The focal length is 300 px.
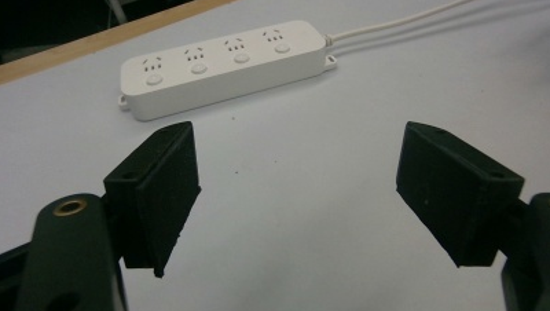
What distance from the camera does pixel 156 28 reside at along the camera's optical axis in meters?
0.45

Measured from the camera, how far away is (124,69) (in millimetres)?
291

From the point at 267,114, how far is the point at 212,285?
158 mm

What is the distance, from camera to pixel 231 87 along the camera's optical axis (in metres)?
0.29

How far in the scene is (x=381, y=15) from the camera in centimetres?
39.5

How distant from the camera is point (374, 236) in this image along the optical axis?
0.648 feet

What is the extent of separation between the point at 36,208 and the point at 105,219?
0.22 metres

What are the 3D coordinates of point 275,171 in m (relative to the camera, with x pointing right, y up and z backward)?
(0.001, -0.013, -0.239)

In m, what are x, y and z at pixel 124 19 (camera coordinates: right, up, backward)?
(-0.777, 0.700, -1.535)

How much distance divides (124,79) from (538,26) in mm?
469

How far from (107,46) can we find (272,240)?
15.27 inches

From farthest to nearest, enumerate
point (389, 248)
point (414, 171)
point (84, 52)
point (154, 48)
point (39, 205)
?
1. point (84, 52)
2. point (154, 48)
3. point (39, 205)
4. point (389, 248)
5. point (414, 171)

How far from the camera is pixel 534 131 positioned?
24.6 cm

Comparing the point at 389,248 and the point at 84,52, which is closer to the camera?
the point at 389,248

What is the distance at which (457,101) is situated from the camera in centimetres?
27.7

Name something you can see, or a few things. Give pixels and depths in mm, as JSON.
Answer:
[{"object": "strip", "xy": [223, 65], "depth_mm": 286}]

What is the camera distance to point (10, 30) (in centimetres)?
142.3

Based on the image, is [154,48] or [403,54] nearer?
[403,54]
